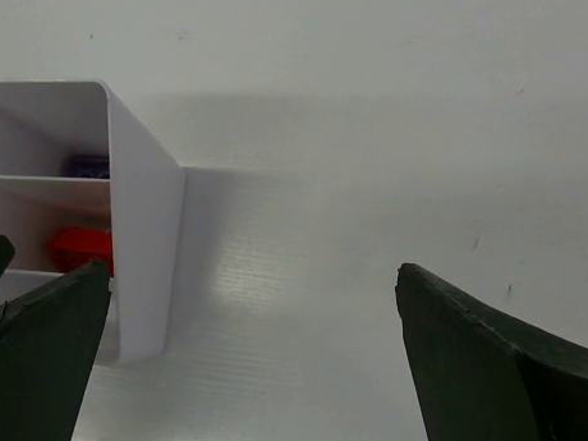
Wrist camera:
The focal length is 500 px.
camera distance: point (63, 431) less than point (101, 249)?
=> Yes.
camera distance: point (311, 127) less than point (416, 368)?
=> No.
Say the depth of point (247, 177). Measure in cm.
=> It's 37.3cm away.
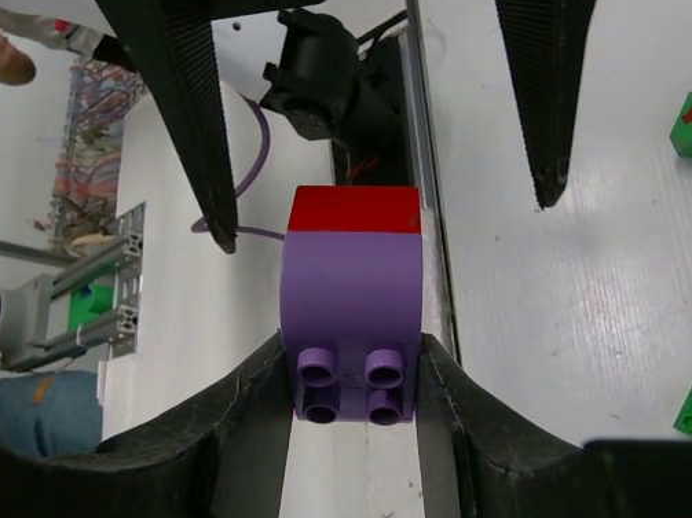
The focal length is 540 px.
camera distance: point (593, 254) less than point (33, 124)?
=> Yes.
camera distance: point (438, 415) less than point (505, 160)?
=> Yes.
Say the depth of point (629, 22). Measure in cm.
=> It's 40.4cm away.
